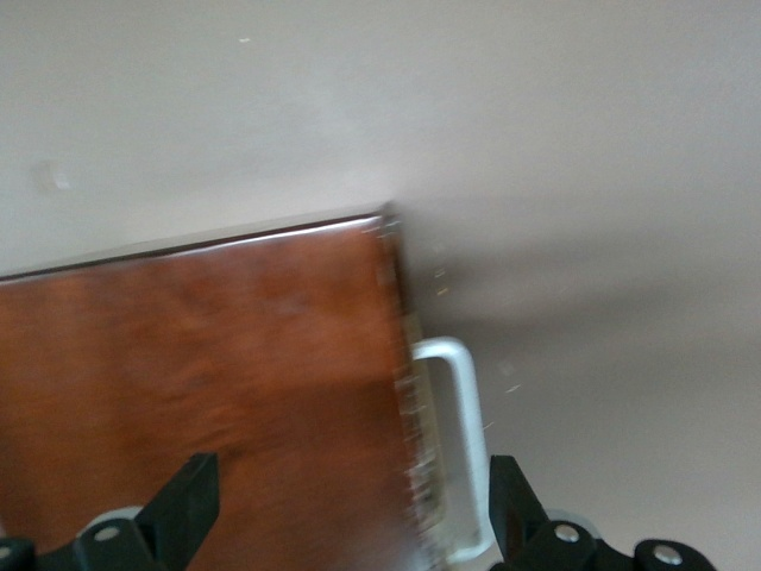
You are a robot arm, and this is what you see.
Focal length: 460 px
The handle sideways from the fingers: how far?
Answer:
My estimate is 5.3 centimetres to the right.
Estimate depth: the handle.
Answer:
Roughly 30.5 centimetres.
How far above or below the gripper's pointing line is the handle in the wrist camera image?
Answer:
Looks like 1.1 centimetres up.
